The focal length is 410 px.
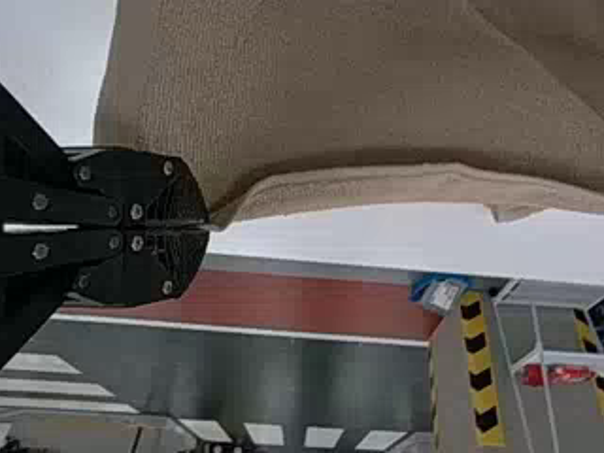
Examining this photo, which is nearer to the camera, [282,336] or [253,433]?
[282,336]

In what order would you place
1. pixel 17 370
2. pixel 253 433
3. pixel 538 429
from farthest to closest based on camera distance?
pixel 253 433 → pixel 17 370 → pixel 538 429

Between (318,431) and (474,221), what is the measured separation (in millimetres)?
6725

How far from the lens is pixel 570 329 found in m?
2.095

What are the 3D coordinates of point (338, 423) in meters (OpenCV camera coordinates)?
(0.535, 2.819, 5.817)

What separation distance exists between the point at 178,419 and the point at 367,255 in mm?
6658

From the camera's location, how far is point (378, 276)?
7.303ft

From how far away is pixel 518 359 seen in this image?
1.990m

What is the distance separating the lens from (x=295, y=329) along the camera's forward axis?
9.720 feet

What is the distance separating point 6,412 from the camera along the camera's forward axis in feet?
19.995

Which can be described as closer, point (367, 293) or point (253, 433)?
point (367, 293)

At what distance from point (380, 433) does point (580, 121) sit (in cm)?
681.5

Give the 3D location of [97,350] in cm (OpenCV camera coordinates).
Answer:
(-174.7, 106.5, 371.6)

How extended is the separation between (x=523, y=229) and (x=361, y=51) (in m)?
0.333

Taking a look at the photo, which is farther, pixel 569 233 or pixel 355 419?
pixel 355 419

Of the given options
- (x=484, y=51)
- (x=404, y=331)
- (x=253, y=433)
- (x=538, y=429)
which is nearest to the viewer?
(x=484, y=51)

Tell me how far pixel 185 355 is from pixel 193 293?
4.393ft

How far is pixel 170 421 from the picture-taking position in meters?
6.127

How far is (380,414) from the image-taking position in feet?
16.816

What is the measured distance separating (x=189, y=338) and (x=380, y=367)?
1614 millimetres

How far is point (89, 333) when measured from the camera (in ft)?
11.123

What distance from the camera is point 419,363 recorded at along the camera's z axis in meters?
3.394

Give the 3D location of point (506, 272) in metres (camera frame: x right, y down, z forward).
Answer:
(0.300, 0.068, 0.571)
